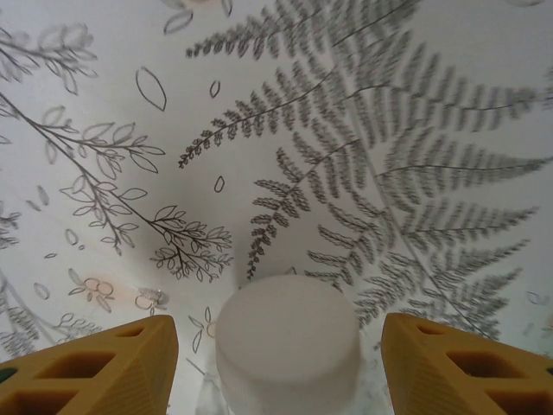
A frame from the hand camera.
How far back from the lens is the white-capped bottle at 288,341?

8.8 centimetres

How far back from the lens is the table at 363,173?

9.9 centimetres

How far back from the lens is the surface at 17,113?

8.2 centimetres

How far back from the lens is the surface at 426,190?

10.4 centimetres

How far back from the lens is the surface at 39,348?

11.7 centimetres

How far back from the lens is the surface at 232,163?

9.4 centimetres

